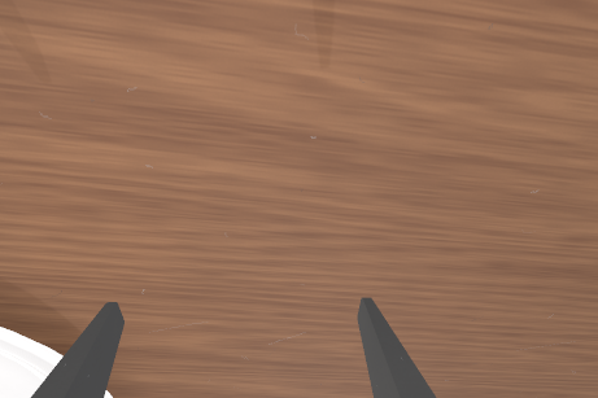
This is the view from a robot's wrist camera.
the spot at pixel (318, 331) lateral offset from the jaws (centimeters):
right: 4
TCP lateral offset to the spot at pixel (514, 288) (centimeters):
right: 15
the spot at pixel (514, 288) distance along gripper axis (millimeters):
49
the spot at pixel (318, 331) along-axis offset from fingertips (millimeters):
49
